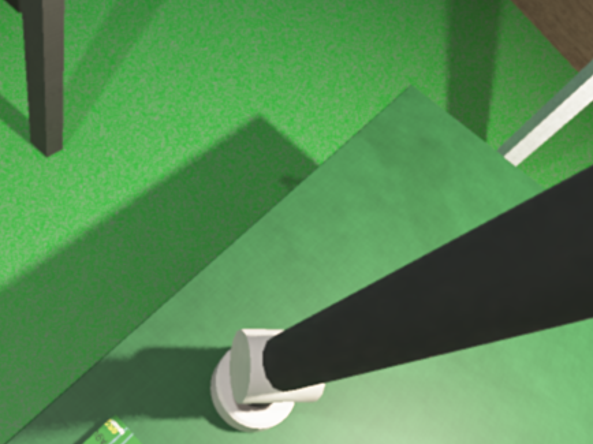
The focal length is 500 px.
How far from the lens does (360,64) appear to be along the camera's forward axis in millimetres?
2310

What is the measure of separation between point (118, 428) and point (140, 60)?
1530 millimetres

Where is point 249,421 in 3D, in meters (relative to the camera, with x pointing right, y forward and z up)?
(-0.058, 0.606, -0.244)

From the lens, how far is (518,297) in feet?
0.808

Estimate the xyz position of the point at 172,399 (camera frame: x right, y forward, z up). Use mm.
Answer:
(-156, 617, -224)

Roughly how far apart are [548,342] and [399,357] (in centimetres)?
69.6

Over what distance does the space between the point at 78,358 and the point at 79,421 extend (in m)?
0.664

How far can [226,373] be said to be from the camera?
0.626 metres

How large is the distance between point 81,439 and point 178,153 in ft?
3.862

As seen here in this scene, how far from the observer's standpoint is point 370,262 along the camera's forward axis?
86.6 cm

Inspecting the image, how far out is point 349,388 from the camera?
0.721 m

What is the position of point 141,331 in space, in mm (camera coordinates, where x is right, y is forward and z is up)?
(-207, 648, -146)

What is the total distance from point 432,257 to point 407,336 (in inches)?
2.20

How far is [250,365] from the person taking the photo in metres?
0.532

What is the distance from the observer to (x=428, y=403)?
0.759 metres

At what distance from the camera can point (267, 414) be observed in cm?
61.9

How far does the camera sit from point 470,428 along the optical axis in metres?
0.764
